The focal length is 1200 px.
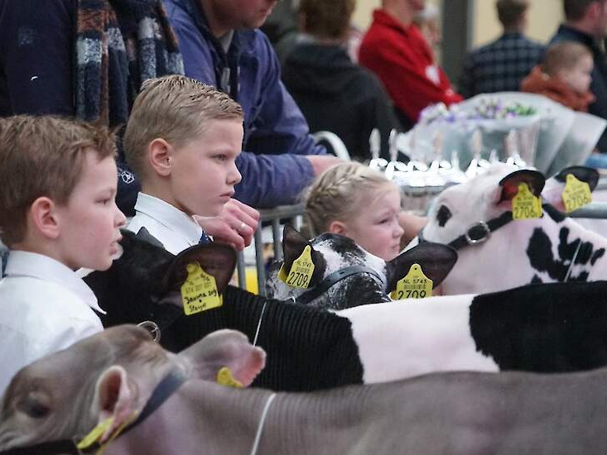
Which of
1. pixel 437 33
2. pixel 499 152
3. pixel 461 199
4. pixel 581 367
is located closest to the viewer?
pixel 581 367

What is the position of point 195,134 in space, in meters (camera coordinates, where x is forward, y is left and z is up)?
(3.02, 0.27, 0.23)

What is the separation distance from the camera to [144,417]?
1.94 meters

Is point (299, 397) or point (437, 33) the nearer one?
point (299, 397)

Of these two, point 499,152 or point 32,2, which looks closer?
point 32,2

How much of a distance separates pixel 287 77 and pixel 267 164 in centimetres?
317

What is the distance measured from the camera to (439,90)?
754cm

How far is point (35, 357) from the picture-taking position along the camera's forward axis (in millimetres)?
2289

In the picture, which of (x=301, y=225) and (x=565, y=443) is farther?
(x=301, y=225)

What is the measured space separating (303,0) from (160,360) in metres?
4.95

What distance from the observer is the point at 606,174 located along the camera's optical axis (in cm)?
632

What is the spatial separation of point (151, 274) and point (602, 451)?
1.20 meters

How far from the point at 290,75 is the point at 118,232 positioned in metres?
4.35

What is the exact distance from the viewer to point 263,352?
219cm

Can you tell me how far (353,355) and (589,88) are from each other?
563cm

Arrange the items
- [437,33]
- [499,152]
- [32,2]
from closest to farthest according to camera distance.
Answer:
1. [32,2]
2. [499,152]
3. [437,33]

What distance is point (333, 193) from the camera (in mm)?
3662

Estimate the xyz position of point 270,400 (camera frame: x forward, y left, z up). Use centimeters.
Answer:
(199, 5, -29)

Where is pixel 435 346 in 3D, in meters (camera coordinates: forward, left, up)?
(2.59, -0.28, -0.25)

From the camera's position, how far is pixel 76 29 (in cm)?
330

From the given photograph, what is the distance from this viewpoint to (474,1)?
42.3 ft

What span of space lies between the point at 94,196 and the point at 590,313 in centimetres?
106

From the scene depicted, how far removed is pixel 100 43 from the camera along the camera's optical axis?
3.29 metres
